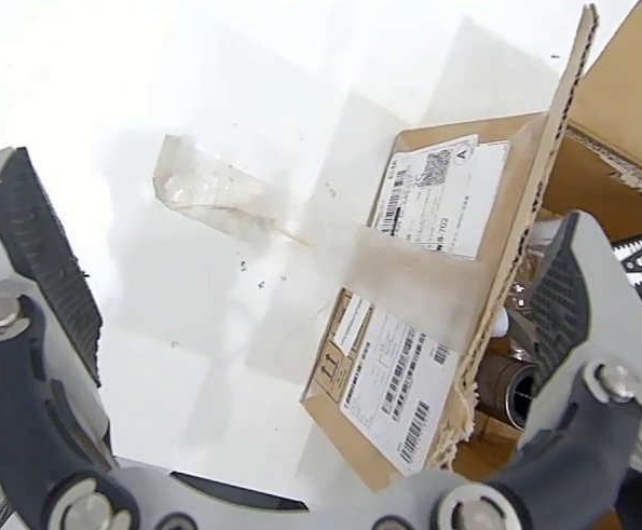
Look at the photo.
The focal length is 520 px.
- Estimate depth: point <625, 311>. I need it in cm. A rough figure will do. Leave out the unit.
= 10
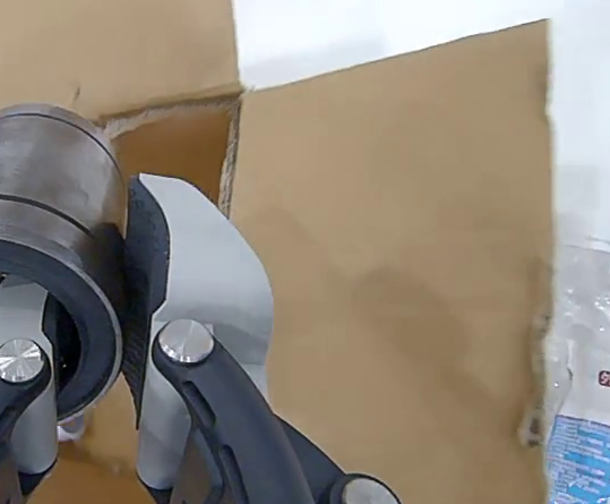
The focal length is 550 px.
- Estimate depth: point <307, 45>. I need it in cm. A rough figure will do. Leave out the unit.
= 45
